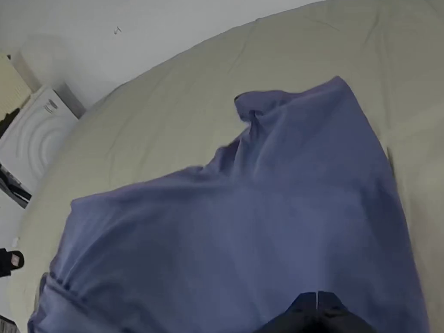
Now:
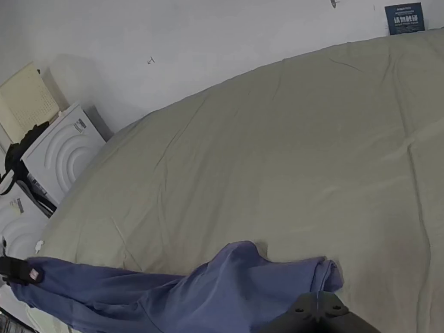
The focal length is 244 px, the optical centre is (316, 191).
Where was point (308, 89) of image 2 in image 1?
[273, 55]
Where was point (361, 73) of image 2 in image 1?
[340, 34]
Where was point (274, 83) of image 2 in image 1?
[238, 48]
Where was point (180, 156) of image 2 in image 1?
[128, 145]
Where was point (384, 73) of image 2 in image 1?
[368, 36]
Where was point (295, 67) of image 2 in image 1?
[265, 28]
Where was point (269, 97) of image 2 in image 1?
[228, 66]
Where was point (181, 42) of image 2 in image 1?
[146, 7]
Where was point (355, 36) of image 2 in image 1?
out of view
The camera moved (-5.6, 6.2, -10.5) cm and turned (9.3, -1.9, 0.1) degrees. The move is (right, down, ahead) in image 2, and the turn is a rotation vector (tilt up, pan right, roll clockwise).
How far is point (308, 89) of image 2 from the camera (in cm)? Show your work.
In image 1: (273, 55)
Lens distortion: too large to triangulate
Estimated depth ≈ 62.1 cm
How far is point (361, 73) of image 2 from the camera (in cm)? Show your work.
In image 1: (340, 34)
Lens distortion: too large to triangulate
Estimated depth ≈ 61.4 cm
